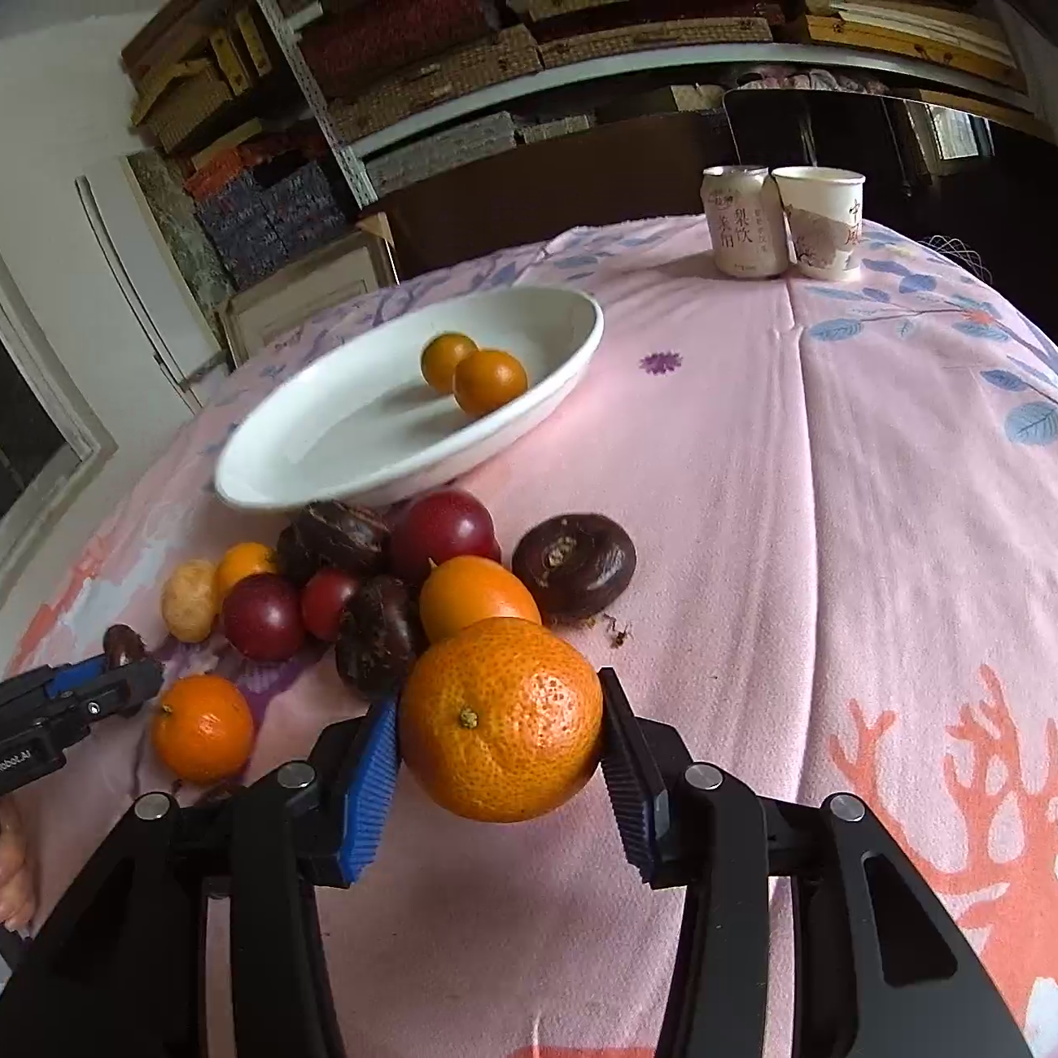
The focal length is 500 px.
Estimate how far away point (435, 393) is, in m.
0.308
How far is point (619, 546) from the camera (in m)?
0.159
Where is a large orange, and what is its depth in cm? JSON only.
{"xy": [503, 717], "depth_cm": 9.0}
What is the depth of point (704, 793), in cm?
6.8
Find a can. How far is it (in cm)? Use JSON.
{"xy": [739, 220], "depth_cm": 27.8}
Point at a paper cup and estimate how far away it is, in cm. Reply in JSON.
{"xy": [824, 220], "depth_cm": 23.6}
